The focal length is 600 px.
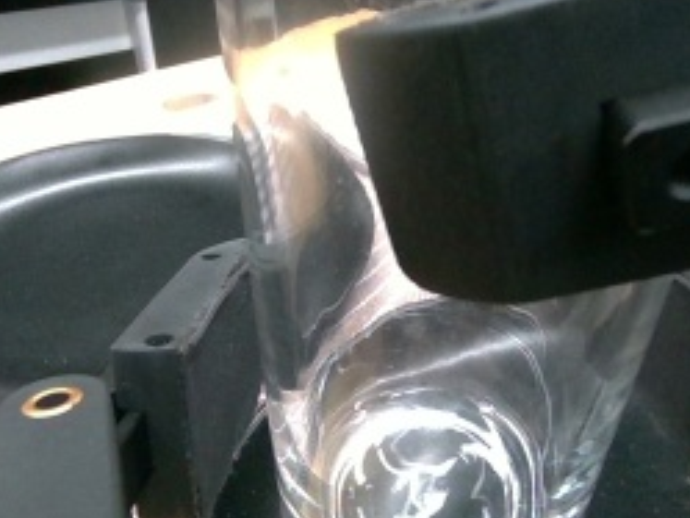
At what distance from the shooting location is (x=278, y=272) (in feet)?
0.235

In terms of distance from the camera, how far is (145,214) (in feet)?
1.065

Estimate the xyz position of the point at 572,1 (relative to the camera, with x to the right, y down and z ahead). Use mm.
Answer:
(15, -17, 38)

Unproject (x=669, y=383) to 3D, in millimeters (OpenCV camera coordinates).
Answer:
(46, 18, 82)

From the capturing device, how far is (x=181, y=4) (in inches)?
84.87

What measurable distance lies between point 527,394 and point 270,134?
1.66 inches

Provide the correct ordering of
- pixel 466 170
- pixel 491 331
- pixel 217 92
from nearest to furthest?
pixel 466 170 → pixel 491 331 → pixel 217 92

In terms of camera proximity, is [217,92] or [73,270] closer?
[73,270]

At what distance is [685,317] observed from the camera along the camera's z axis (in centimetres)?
7.7

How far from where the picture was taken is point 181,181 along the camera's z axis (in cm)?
34.9

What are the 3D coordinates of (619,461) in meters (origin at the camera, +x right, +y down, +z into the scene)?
(0.089, 0.065, 0.189)

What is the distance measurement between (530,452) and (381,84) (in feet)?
0.175

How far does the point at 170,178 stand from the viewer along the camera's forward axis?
0.350 meters

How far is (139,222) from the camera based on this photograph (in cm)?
31.8

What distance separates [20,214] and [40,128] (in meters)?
0.142

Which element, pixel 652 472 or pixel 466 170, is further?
pixel 652 472

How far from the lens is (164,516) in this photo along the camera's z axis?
7.5 centimetres

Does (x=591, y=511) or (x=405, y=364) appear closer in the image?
(x=405, y=364)

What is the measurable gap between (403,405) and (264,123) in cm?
3.7

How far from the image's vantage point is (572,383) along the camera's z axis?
0.070m

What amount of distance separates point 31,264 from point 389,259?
270 millimetres

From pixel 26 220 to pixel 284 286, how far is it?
0.288 m

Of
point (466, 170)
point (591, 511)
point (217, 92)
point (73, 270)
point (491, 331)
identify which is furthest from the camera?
point (217, 92)
